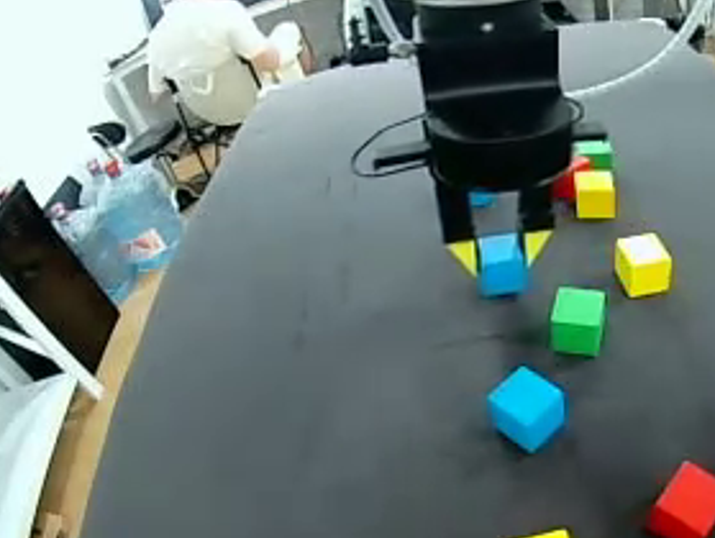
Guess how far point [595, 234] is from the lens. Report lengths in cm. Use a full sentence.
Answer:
The depth of point [595, 234] is 40.0 centimeters.
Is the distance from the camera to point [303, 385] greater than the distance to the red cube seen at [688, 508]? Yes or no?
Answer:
Yes
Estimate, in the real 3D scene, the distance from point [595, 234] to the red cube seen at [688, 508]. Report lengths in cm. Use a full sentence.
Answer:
distance from point [595, 234] to the red cube seen at [688, 508] is roughly 24.8 centimeters
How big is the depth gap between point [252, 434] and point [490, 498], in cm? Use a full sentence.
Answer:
Taking point [490, 498] as the reference, point [252, 434] is farther away by 9.4 centimeters.
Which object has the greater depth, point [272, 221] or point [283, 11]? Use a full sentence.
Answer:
Of point [272, 221] and point [283, 11], the more remote from the camera is point [283, 11].
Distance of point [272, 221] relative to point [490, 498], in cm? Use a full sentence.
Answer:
From point [490, 498] to point [272, 221] it is 38.4 centimeters.
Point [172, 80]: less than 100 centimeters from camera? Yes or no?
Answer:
No
